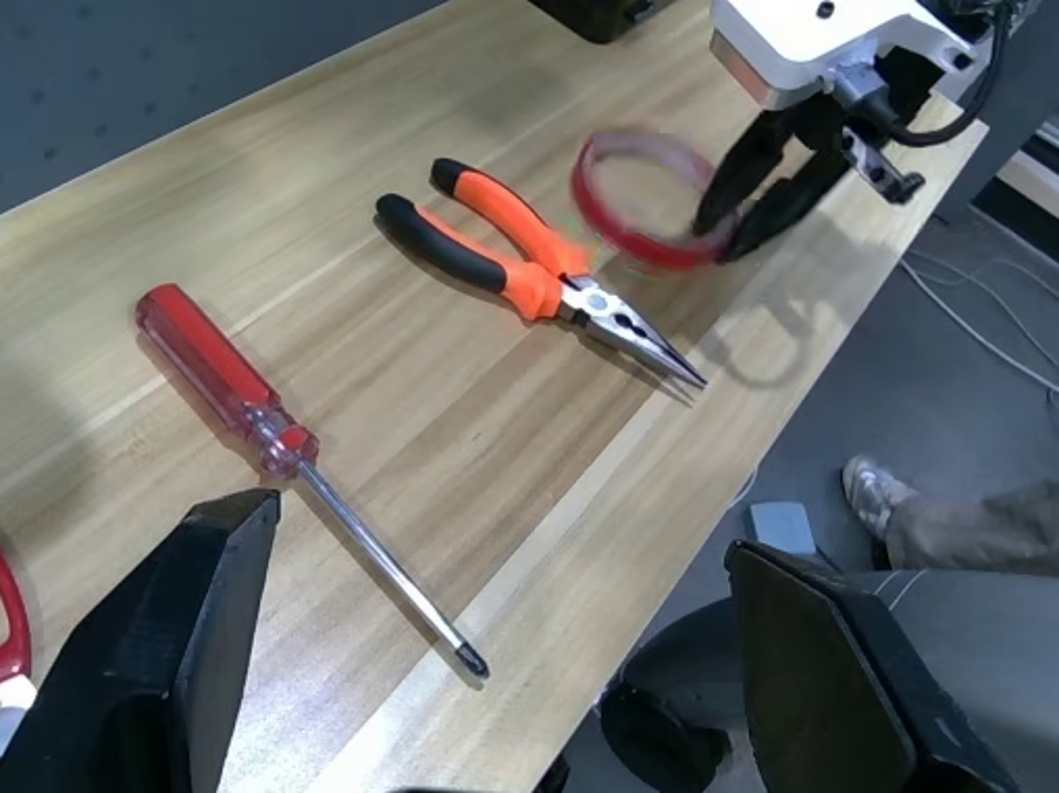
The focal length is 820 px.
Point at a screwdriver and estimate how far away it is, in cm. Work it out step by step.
Pixel: (175, 323)
Edge pixels: (147, 293), (488, 675)
Apparent size = sqrt((488 - 147)^2 + (675 - 293)^2) = 512 px
True size ≈ 18.3 cm
Distance = focal length * true size / apparent size = 820 * 18.3 / 512 = 29.3 cm
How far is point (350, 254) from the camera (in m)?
0.356
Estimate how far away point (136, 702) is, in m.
0.079
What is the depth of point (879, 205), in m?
0.438
